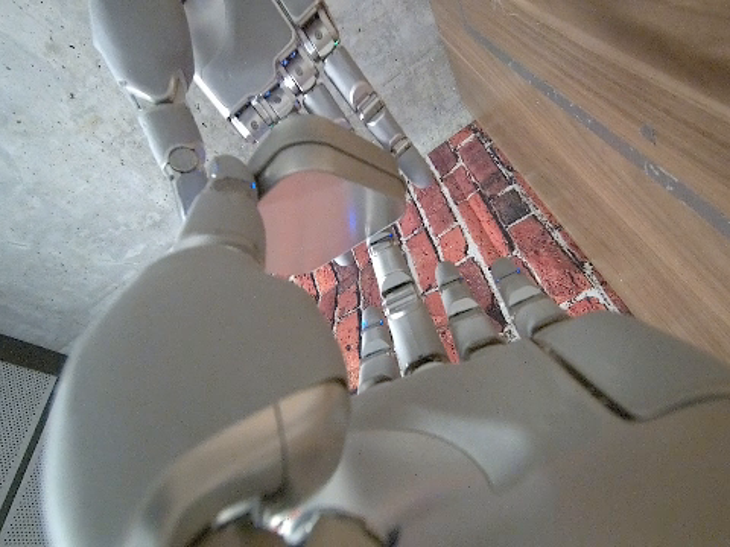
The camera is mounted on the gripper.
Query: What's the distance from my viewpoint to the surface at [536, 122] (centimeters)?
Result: About 46.1 centimeters.
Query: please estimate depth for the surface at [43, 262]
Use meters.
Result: About 0.955 meters.
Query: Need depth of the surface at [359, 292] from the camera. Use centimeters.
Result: About 77.6 centimeters.
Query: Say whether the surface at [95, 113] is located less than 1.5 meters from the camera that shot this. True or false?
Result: True.
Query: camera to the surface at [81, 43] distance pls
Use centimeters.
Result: About 66.7 centimeters.
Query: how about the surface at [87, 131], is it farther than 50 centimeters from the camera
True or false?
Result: True.
